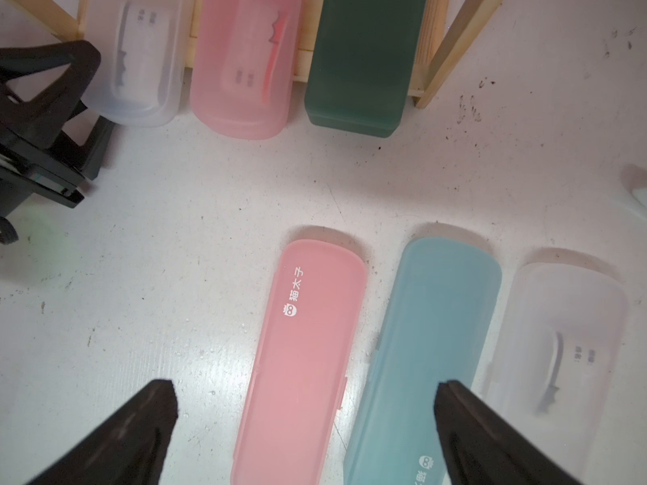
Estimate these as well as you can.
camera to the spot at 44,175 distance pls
The depth is 7.6 inches.
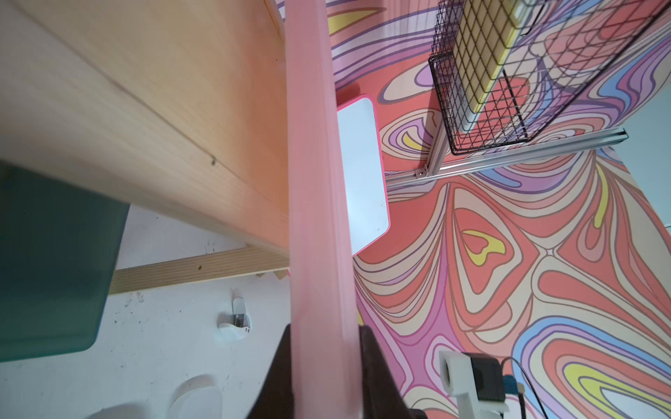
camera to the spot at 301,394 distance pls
The depth is 2.5 inches.
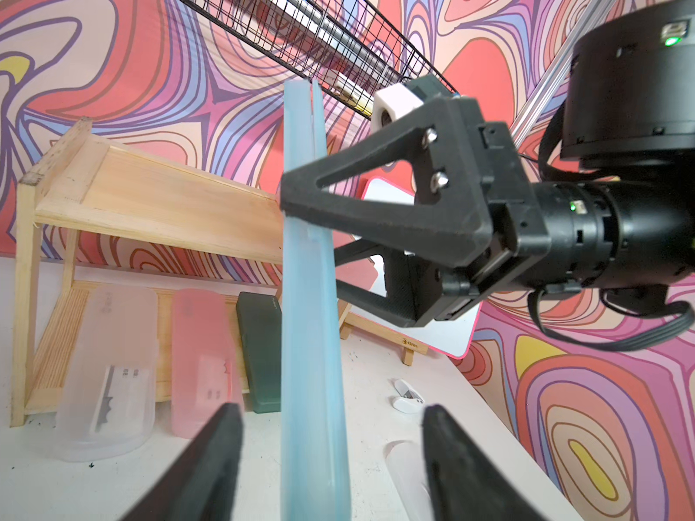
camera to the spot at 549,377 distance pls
The depth is 25.6 inches.
